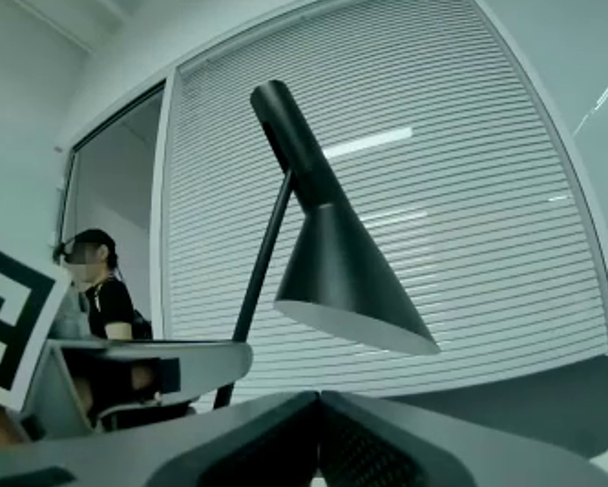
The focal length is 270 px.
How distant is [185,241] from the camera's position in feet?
2.813

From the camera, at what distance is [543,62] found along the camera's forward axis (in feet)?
1.766

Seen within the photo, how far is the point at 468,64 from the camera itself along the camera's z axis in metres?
0.634

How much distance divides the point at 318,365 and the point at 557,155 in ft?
2.570

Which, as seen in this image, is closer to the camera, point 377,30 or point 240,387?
point 240,387

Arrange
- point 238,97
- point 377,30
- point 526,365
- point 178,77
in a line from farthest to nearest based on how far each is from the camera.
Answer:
point 178,77
point 238,97
point 377,30
point 526,365

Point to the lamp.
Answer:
(345,278)

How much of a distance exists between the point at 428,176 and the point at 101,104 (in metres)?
1.724

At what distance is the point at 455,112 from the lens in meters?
0.623

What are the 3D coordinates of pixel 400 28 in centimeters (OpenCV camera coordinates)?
(29.6, -70.4, 74.1)

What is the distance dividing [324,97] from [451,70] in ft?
1.239

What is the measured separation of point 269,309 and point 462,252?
0.487m

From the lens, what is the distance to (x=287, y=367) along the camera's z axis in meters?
0.643

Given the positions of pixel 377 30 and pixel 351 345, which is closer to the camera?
pixel 351 345

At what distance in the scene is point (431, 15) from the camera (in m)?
0.711

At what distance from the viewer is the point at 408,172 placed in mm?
638

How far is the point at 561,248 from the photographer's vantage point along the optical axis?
465mm

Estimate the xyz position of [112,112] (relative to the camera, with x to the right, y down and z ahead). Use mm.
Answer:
(-998, -688, 1231)
